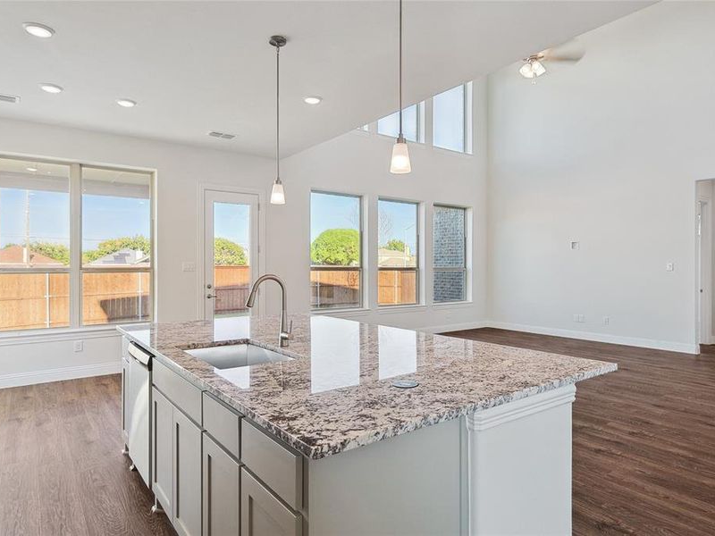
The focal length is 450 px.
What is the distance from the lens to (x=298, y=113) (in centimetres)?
432

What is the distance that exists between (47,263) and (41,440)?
2.38 metres

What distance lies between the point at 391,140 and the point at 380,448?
6.76m

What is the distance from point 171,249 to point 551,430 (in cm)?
494

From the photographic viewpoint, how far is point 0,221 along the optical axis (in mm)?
4727

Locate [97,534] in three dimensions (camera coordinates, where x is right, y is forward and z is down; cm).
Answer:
(-121, 215, 125)

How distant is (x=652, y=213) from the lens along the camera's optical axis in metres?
6.33

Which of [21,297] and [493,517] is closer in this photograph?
[493,517]

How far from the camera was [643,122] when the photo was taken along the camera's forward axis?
643 cm

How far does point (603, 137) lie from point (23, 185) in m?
7.75

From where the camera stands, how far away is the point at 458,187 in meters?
8.23

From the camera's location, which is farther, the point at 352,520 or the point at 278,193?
the point at 278,193

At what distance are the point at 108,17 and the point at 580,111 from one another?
6897 mm

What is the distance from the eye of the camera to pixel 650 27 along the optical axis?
633 centimetres

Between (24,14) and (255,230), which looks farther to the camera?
(255,230)

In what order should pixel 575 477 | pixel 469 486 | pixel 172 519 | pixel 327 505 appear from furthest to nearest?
pixel 575 477, pixel 172 519, pixel 469 486, pixel 327 505

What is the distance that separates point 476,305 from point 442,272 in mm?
1031

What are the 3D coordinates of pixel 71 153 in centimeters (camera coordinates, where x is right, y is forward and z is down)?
(-307, 493, -123)

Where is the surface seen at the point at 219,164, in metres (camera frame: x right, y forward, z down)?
(-1.76, 5.80, -1.32)

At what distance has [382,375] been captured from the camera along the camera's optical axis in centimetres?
159

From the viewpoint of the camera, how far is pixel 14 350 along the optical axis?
476cm

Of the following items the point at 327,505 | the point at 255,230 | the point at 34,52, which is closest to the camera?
the point at 327,505

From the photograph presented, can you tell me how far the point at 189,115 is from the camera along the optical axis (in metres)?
4.42
